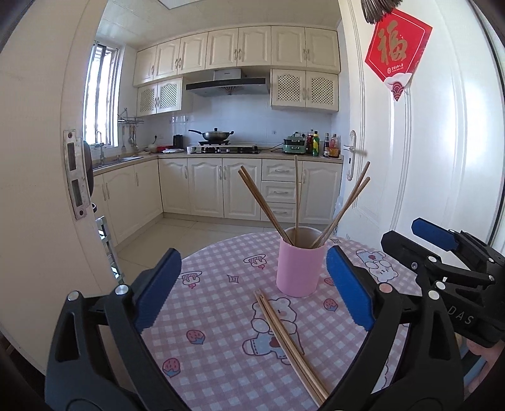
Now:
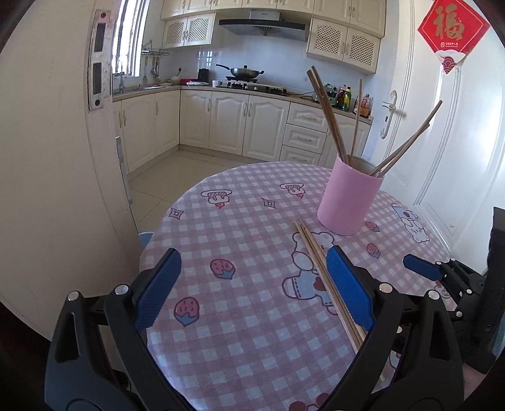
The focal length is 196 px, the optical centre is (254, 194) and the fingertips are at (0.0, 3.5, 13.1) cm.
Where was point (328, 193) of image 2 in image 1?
[280, 267]
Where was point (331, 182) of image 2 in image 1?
[281, 258]
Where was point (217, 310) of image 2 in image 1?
[193, 366]
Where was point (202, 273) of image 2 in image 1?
[180, 341]
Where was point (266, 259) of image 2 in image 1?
[230, 327]
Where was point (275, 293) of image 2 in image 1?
[236, 352]
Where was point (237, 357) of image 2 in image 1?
[209, 397]
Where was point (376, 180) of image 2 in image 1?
[318, 249]
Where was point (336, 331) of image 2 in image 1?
[290, 377]
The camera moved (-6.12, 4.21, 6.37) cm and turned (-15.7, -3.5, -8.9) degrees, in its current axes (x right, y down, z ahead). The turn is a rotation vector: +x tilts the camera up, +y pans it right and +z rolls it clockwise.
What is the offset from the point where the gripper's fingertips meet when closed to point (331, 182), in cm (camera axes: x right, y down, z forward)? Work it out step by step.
Same point in image 1: (281, 258)
Lens distortion: too large to triangulate
Depth by eye ≈ 27.6 cm
Right of the camera ≈ 11.6 cm
Down from the camera ≈ -1.8 cm
From the fingertips = (right, down, depth) − fingertips = (11.6, -1.8, 27.6) − (0.0, 3.5, 13.1) = (11.6, -5.3, 14.5) cm
Between the fingers? no
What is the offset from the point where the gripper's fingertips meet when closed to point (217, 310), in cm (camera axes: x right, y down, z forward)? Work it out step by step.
Same point in image 1: (193, 366)
Lens distortion: too large to triangulate
Depth by eye ≈ 16.6 cm
Right of the camera ≈ -3.6 cm
Down from the camera ≈ 11.4 cm
From the fingertips = (right, down, depth) − fingertips = (-3.6, 11.4, 16.6) − (0.0, 3.5, 13.1) = (-3.6, 7.9, 3.5) cm
Between the fingers? no
